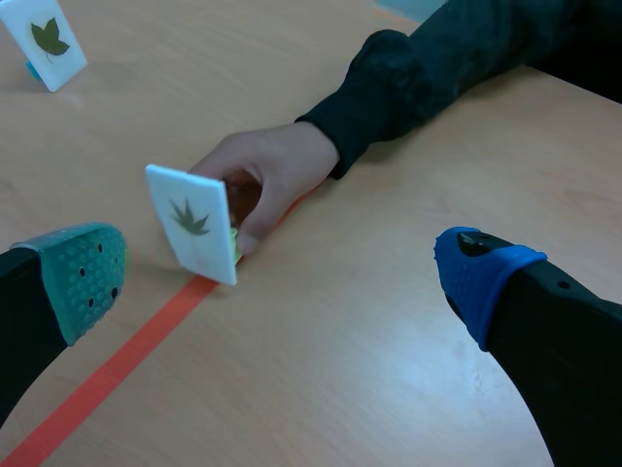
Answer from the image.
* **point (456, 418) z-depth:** 0.266 m.
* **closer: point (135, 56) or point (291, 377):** Point (291, 377).
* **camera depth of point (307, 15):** 0.542 m.
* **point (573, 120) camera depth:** 0.447 m.
